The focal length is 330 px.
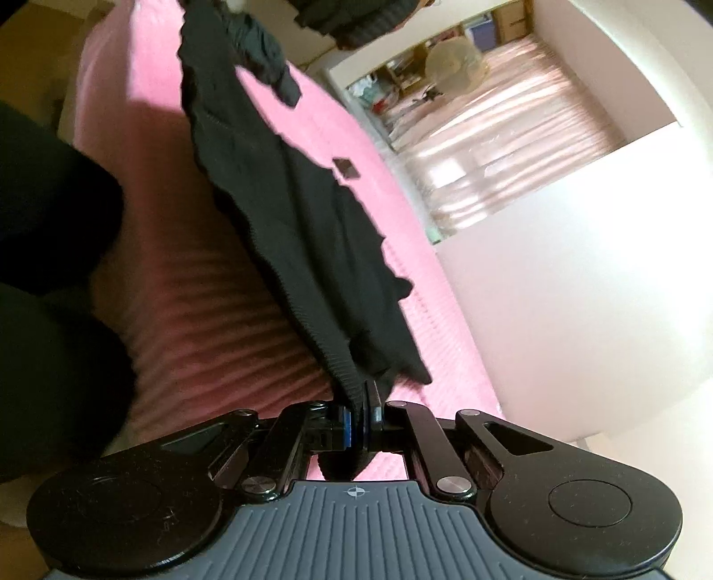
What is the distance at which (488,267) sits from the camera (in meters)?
1.78

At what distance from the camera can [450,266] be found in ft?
6.13

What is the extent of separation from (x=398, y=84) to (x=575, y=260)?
2.38 m

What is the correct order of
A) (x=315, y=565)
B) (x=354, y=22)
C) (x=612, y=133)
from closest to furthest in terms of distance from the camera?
1. (x=315, y=565)
2. (x=354, y=22)
3. (x=612, y=133)

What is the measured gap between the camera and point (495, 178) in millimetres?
2643

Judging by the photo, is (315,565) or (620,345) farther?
(620,345)

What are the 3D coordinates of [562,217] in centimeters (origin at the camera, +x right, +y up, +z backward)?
(113.5, 51.4, -159.9)

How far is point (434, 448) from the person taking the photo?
73mm

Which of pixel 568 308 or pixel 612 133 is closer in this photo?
pixel 568 308

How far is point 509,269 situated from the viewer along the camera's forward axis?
5.671 ft

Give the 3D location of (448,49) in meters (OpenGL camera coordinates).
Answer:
(0.711, 2.111, -2.062)

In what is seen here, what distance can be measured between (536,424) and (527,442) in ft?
6.44

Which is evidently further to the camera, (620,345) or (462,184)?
(462,184)

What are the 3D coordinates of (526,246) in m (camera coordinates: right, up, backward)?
(0.926, 0.352, -1.688)

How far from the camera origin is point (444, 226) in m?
2.75

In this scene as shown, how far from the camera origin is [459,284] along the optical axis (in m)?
1.84

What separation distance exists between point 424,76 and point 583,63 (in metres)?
1.61

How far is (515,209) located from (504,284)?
1.445 feet

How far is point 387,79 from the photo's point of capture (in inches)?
104.79

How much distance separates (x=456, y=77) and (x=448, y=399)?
8.564 ft

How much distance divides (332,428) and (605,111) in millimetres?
3720

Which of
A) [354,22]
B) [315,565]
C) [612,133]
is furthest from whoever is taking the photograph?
[612,133]

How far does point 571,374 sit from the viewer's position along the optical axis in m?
1.58
